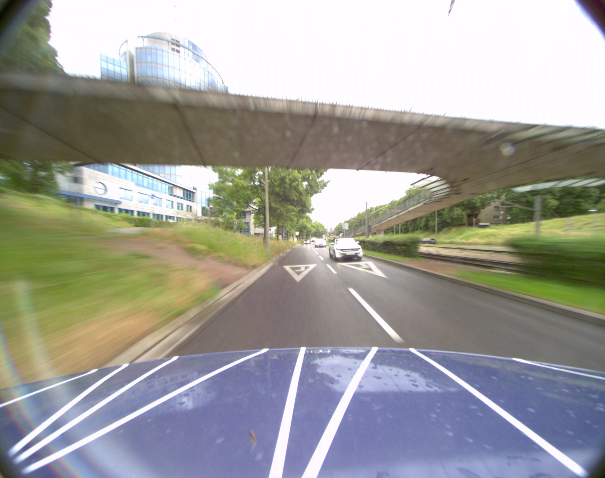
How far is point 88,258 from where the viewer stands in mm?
4470

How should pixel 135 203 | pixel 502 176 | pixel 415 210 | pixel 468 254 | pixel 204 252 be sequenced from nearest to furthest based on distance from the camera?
pixel 204 252 → pixel 502 176 → pixel 468 254 → pixel 415 210 → pixel 135 203

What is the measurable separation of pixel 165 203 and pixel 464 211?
67730 mm

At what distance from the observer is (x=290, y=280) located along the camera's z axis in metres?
8.73

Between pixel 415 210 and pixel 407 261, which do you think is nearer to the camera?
pixel 407 261

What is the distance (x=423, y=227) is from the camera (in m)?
70.9

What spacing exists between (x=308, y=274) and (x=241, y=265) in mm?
3173

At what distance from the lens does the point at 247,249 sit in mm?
11217

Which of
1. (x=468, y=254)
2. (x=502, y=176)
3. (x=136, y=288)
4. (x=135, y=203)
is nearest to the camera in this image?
(x=136, y=288)

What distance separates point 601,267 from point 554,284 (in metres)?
0.95

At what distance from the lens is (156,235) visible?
932cm

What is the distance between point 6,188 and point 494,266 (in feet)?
127

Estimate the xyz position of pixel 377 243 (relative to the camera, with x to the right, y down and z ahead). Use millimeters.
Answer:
(6841, 211, 19788)

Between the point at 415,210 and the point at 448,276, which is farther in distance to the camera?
the point at 415,210

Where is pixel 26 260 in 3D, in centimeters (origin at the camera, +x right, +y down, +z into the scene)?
(-507, 35, 388)

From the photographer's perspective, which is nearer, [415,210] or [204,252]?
[204,252]

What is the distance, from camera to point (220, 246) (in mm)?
10225

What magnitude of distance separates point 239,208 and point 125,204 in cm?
3370

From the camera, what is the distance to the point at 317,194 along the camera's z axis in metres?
20.1

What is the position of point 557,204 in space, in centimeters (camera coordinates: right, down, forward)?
(5699, -825, 4771)

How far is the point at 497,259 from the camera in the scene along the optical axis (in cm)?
1351

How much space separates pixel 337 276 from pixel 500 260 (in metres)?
11.6

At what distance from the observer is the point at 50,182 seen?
68.1 ft
